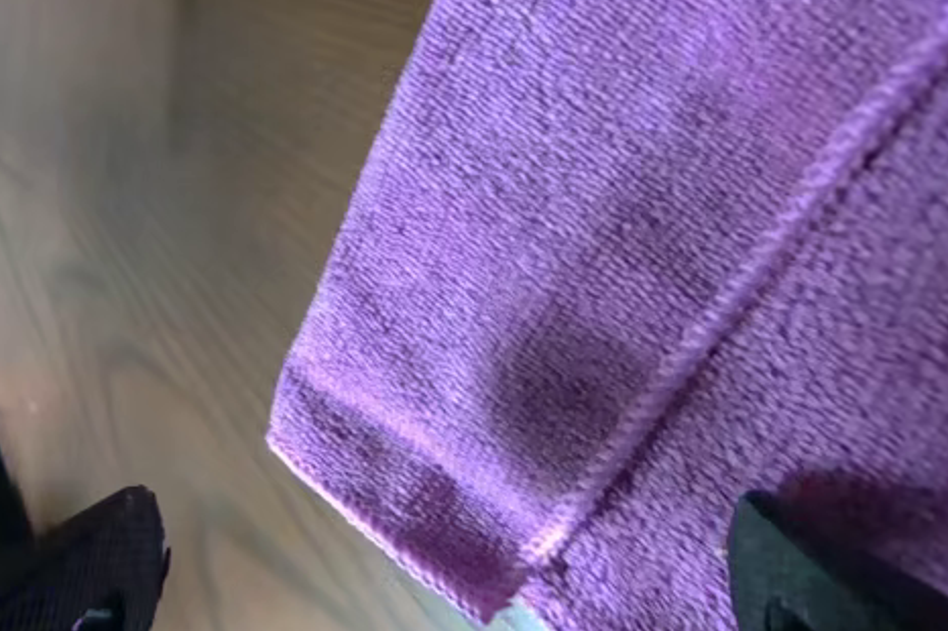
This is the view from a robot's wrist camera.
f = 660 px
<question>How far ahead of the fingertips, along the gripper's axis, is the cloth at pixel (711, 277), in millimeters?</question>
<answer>About 21 millimeters</answer>
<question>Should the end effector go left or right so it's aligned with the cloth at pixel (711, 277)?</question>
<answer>Right</answer>
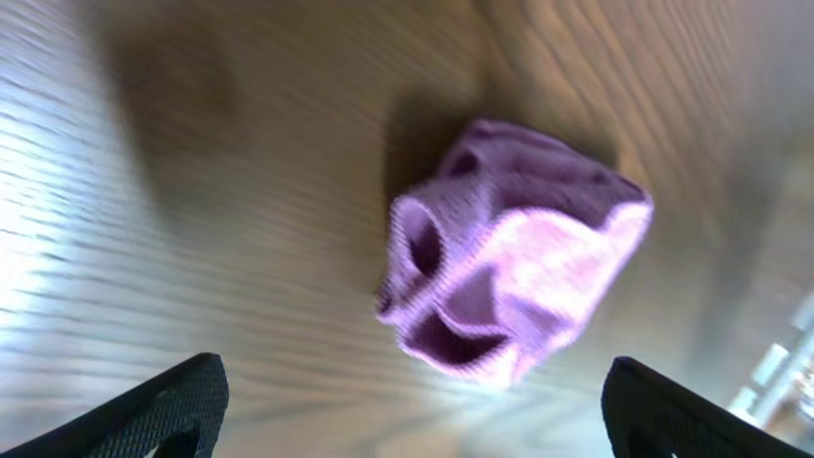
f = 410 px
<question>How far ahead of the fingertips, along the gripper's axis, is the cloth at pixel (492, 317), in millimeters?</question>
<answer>About 77 millimeters</answer>
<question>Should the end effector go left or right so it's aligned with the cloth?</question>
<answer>Right</answer>
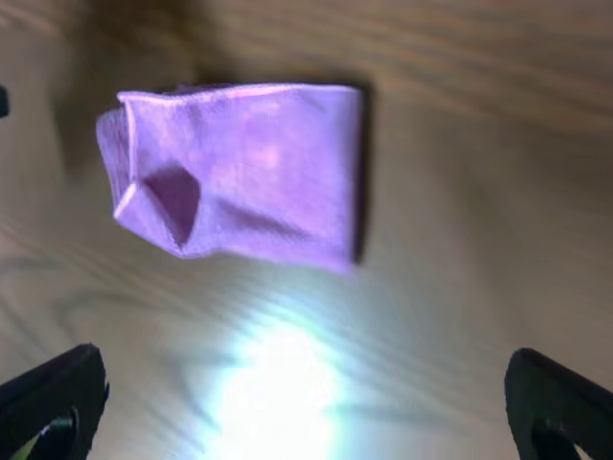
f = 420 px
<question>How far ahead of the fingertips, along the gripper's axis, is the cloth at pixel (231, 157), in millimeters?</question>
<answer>About 183 millimeters</answer>
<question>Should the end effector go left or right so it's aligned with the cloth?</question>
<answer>Left</answer>
